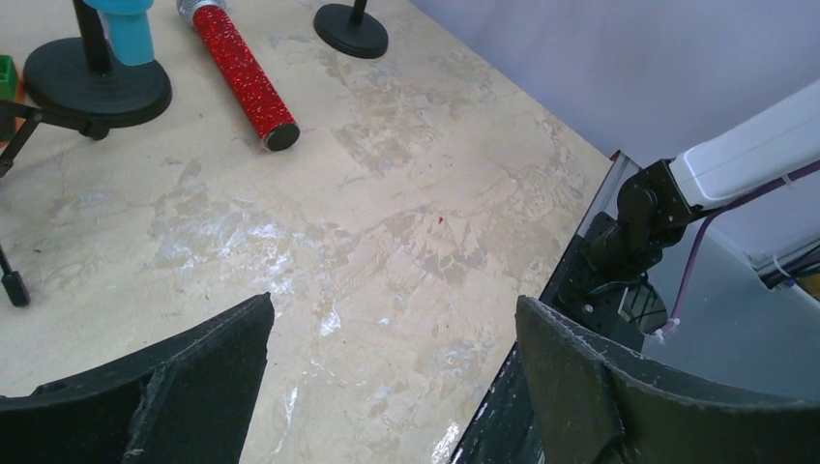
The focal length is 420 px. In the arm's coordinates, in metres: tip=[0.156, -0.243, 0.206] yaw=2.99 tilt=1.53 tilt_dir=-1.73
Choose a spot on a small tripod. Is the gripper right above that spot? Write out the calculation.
Small tripod: pixel (89, 128)
Going straight down, the gripper lands at: (301, 434)
Offset right in the picture ~ -0.217 m
Offset up in the picture ~ 0.210 m
Picture right, in the arm's axes = (cos(yaw), sin(yaw)) = (cos(2.99), sin(2.99)) = (-0.989, 0.151)
Picture up, in the arm's axes = (-sin(yaw), cos(yaw)) = (-0.151, -0.989)
Move = offset right * picture right + offset up * picture up = -0.217 * (-0.989, 0.151) + 0.210 * (-0.151, -0.989) = (0.183, -0.240) m
Goal = tip + move = (0.156, -0.243) + (0.183, -0.240) = (0.339, -0.483) m
Length of the move = sqrt(0.183**2 + (-0.240)**2) = 0.302 m
Lined up (within 0.02 m)? 0.302 >= 0.02, so no
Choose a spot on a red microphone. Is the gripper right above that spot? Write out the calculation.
Red microphone: pixel (260, 106)
Going straight down, the gripper lands at: (301, 434)
Offset right in the picture ~ -0.097 m
Offset up in the picture ~ 0.280 m
Picture right, in the arm's axes = (cos(yaw), sin(yaw)) = (cos(2.99), sin(2.99)) = (-0.989, 0.151)
Picture up, in the arm's axes = (-sin(yaw), cos(yaw)) = (-0.151, -0.989)
Move = offset right * picture right + offset up * picture up = -0.097 * (-0.989, 0.151) + 0.280 * (-0.151, -0.989) = (0.054, -0.292) m
Goal = tip + move = (0.156, -0.243) + (0.054, -0.292) = (0.210, -0.535) m
Length of the move = sqrt(0.054**2 + (-0.292)**2) = 0.297 m
Lined up (within 0.02 m)? 0.297 >= 0.02, so no
